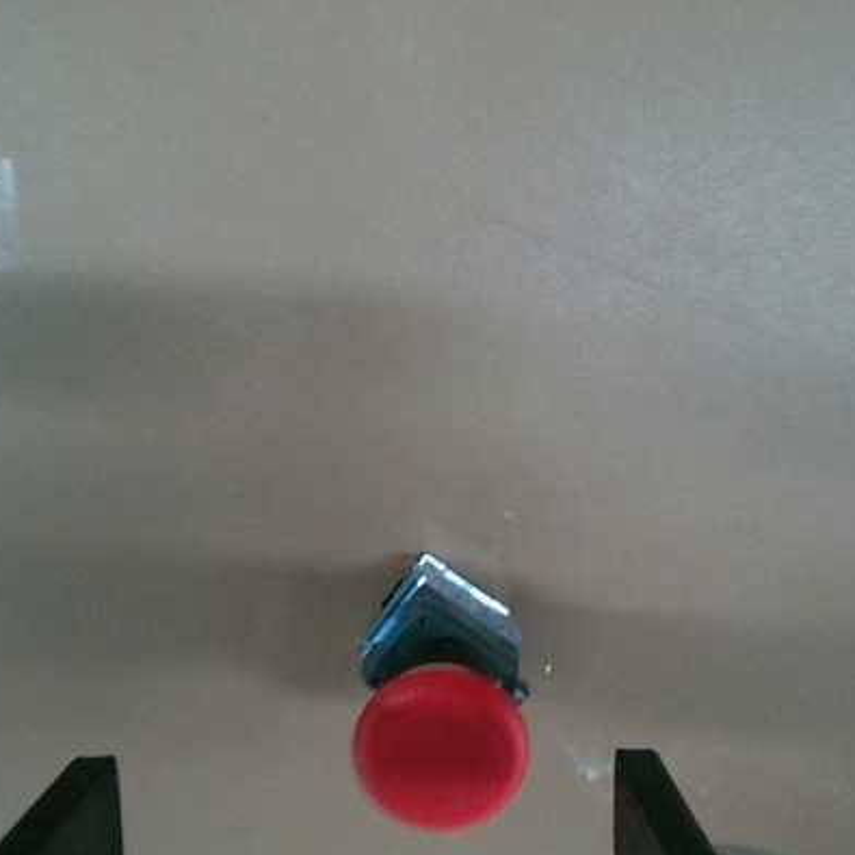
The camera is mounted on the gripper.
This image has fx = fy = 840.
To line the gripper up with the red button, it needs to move 14 millimeters right.
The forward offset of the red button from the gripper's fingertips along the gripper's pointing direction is 15 millimeters.
